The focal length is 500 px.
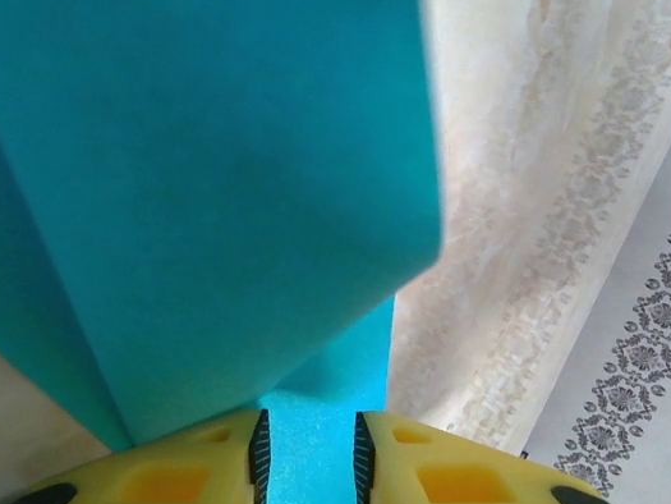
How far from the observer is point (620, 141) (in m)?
0.302

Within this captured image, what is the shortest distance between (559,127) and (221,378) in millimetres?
160

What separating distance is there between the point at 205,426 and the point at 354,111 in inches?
2.24

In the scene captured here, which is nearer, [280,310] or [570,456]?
[280,310]

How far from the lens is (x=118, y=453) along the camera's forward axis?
0.234 feet

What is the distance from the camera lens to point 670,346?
62.6 centimetres

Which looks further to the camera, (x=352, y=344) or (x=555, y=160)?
(x=555, y=160)

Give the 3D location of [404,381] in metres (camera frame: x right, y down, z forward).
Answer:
(0.022, 0.041, 0.162)

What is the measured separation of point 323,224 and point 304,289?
0.012 m

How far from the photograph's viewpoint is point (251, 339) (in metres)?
0.082

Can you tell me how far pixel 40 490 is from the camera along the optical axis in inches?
2.41

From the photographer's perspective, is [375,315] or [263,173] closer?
[263,173]

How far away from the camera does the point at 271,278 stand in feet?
0.259

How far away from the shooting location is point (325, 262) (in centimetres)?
8.9

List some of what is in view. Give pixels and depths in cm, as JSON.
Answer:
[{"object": "teal layers", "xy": [189, 169], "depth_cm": 5.9}]

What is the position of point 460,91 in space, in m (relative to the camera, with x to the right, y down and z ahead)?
(0.028, -0.035, 0.112)

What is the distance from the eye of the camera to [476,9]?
10.3cm
